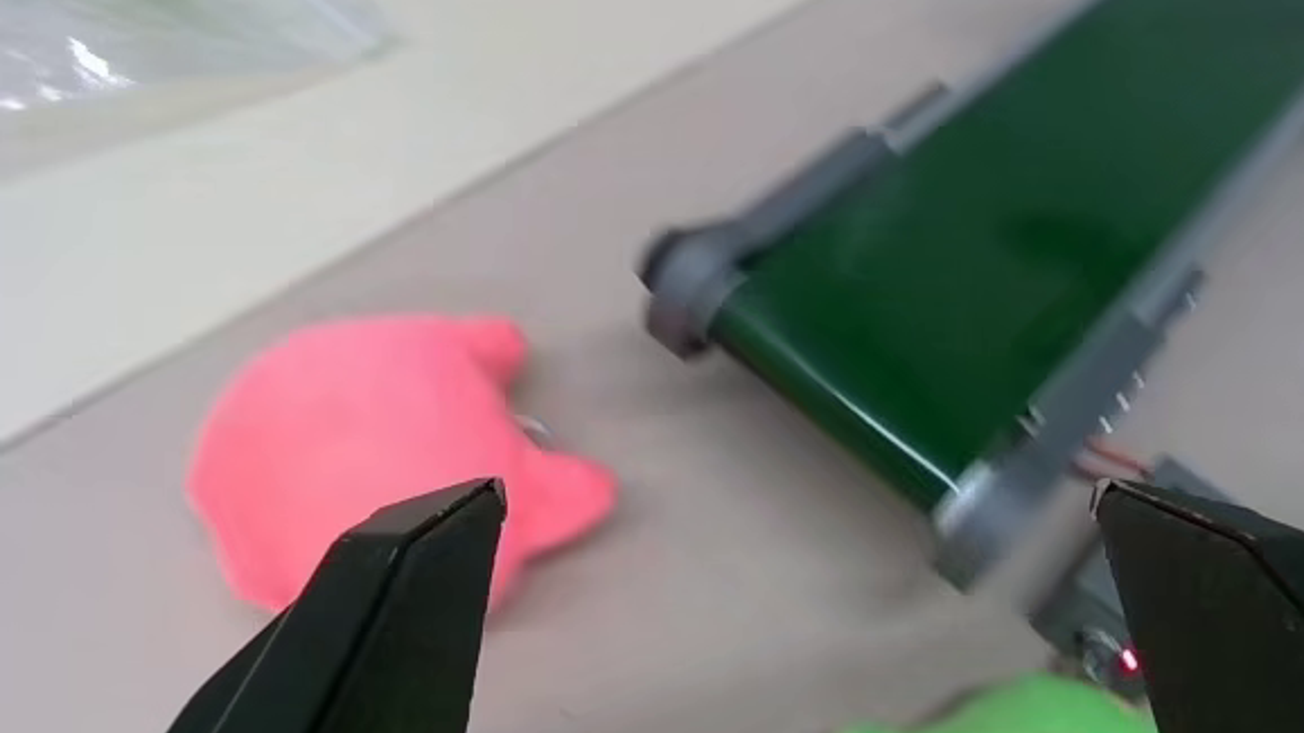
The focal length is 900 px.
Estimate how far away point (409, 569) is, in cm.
7.6
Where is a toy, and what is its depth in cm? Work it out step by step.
Position in the image: (357, 416)
Endpoints: (192, 469), (564, 454)
Span in the image = sqrt((564 - 192)**2 + (469 - 454)**2) = 372 px
Actual span ~ 8.7 cm
Distance from the camera = focal length * actual span / span in the image = 900 * 8.7 / 372 = 21.0 cm
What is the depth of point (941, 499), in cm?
20.6
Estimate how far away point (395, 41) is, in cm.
35.9
